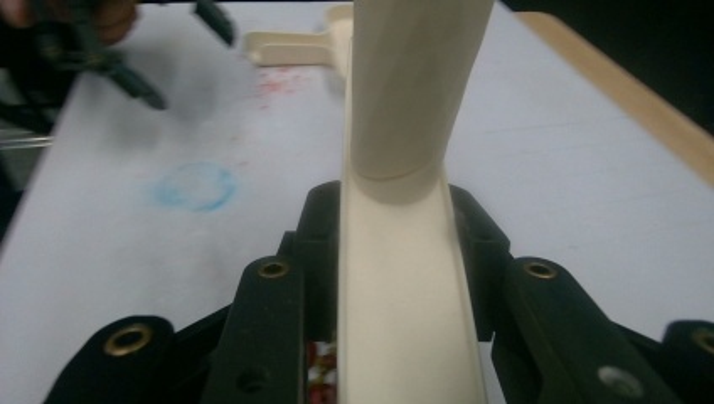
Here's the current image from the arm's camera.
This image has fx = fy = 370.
From the lens, pixel x=329, y=34 is about 0.377 metres away.
Between pixel x=391, y=290 and pixel x=556, y=54, the one that lies farther from the camera is pixel x=556, y=54.
The camera depth at pixel x=295, y=91 is 0.329 metres.
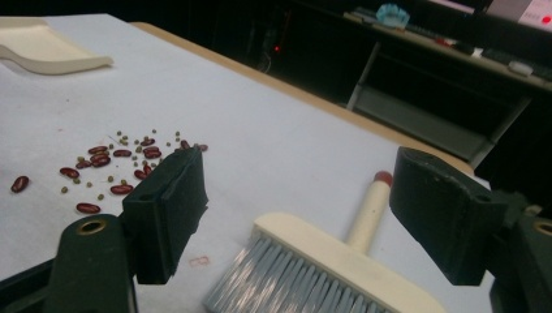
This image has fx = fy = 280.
From the lens, pixel x=383, y=224 is about 0.295 metres away.
Between pixel x=225, y=101 and pixel x=60, y=148, the one that lies farther from the camera is pixel x=225, y=101.
The camera depth at pixel x=245, y=103 is 0.435 metres.
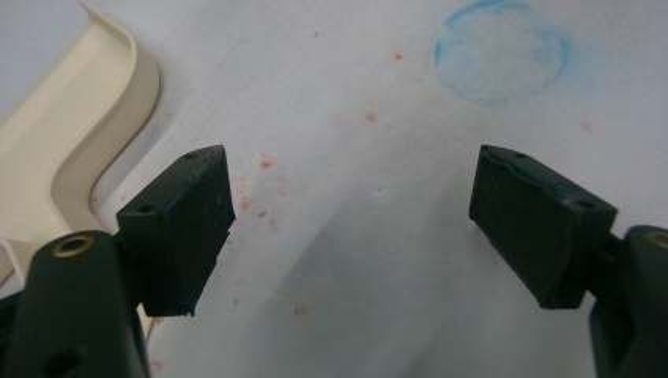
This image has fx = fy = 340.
From the lens, pixel x=396, y=194 is about 0.119 metres away.
Between pixel x=147, y=271 and pixel x=219, y=74, the one that lies farther from the camera is pixel x=219, y=74.
The camera depth at pixel x=353, y=41 is 0.148 metres.
